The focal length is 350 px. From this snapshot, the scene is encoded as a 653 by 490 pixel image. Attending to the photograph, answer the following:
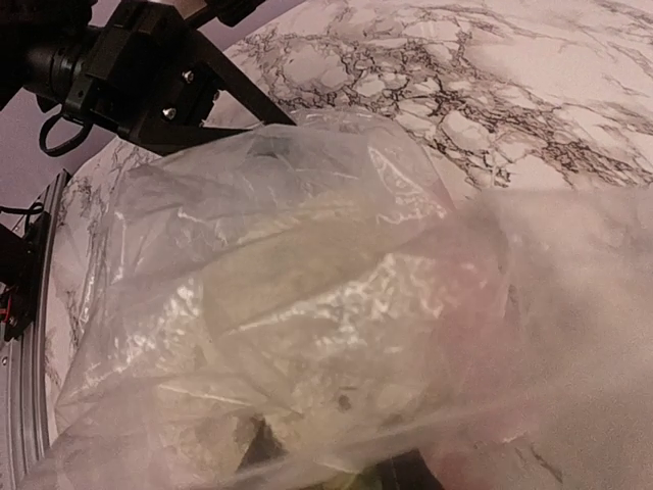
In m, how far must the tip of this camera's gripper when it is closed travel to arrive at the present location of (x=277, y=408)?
0.04

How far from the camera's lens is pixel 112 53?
125mm

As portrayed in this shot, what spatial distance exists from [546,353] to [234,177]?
0.512ft

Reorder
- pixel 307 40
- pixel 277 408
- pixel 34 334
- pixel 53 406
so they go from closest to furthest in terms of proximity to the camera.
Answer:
pixel 277 408, pixel 53 406, pixel 34 334, pixel 307 40

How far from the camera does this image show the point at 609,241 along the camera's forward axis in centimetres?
12.3

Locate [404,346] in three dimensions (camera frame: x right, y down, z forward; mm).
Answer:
(33, 40, 128)

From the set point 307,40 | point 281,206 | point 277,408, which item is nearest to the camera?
point 277,408

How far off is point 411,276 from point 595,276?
0.09 metres

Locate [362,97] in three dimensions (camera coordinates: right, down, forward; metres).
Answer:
(0.033, -0.107, 0.244)

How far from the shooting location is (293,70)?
0.31m

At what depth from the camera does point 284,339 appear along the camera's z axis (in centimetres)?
13.5

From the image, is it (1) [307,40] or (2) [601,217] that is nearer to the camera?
(2) [601,217]

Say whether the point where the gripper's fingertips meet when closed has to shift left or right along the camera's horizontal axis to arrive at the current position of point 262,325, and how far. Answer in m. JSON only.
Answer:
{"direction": "left", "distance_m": 0.023}

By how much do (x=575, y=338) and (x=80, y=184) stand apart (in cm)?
53.5

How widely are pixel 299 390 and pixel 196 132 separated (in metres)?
0.13

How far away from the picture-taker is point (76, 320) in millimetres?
245

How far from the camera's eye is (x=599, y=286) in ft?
0.38

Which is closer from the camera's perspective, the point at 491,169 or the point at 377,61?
the point at 491,169

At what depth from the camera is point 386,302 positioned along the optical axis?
0.444 feet

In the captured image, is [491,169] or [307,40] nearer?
[491,169]

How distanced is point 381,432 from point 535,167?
0.489ft

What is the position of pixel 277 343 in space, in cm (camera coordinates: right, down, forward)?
(-1.6, 4.0, 13.5)

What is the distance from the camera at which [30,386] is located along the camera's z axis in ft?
0.75

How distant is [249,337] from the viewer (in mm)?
137

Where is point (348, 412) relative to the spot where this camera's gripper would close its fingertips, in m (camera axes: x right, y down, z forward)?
(0.010, 0.013, 0.029)

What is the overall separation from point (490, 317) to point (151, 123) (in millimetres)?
178

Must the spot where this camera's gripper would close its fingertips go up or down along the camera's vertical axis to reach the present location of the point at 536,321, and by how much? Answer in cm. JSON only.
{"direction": "up", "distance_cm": 2.0}
